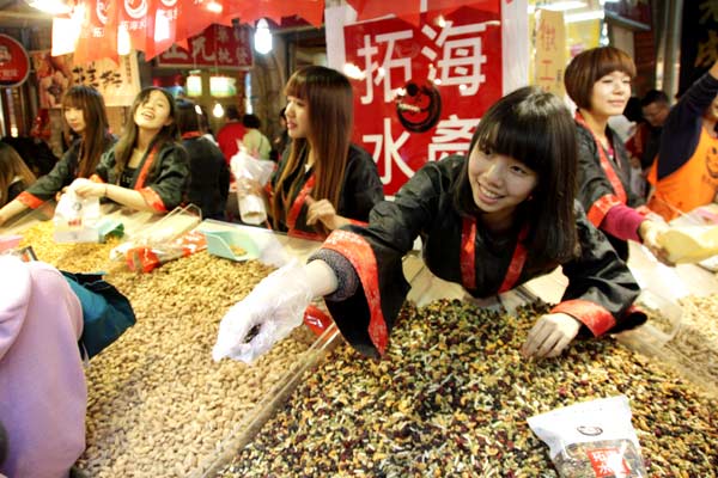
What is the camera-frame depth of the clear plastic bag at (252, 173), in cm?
193.0
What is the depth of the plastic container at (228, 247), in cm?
189.7
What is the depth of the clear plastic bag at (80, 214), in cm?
212.3
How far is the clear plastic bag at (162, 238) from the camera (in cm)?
195.0
